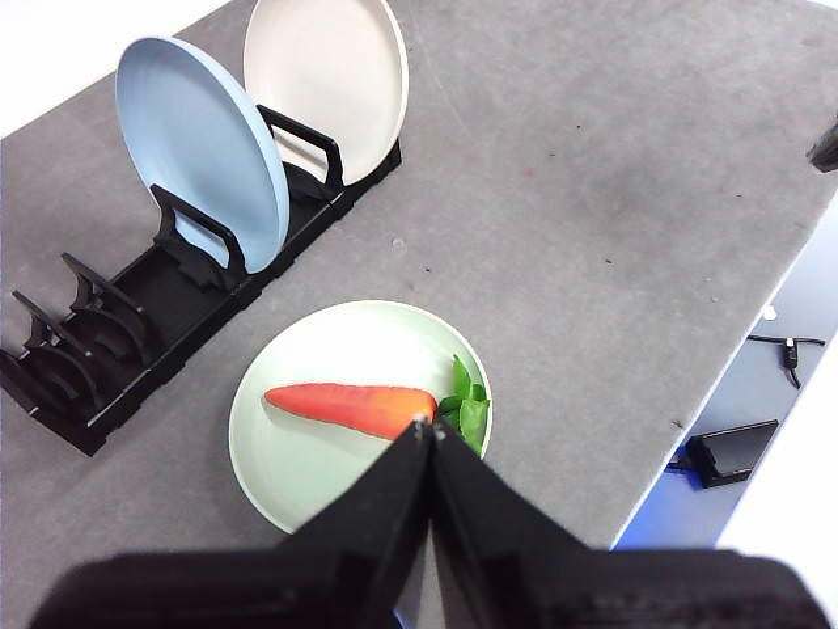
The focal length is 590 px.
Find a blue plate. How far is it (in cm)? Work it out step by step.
Position in the image: (199, 140)
Edges: (118, 69), (287, 212)
Apparent size = √((287 − 118)² + (212 − 69)²) = 221 px
Actual size ≈ 19.2 cm
Depth = focal length × actual size / apparent size = 590 × 19.2 / 221 = 51.3 cm
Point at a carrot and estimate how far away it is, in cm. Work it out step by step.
Position in the image: (380, 412)
Edges: (349, 426), (351, 386)
Apparent size = √((351 − 349)² + (426 − 386)²) = 40 px
Actual size ≈ 3.1 cm
Depth = focal length × actual size / apparent size = 590 × 3.1 / 40 = 45.7 cm
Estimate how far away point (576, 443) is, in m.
0.453
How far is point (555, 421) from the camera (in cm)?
46.4
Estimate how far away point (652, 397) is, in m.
0.470
